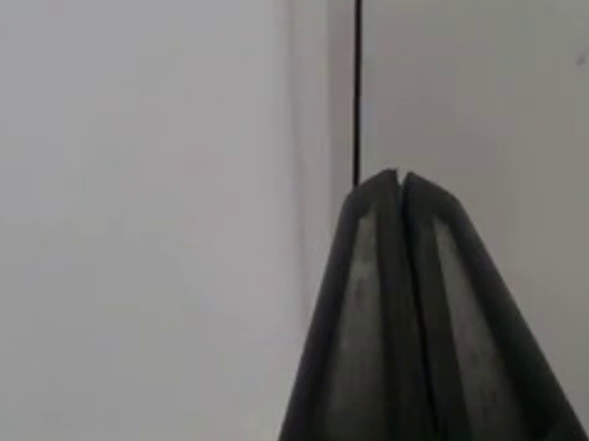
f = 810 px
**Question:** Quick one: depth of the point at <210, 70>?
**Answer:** About 57.5 cm.

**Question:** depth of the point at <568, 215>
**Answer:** About 33.2 cm.

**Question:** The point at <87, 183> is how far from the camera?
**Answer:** About 62.5 cm.

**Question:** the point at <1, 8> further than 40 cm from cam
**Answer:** Yes.

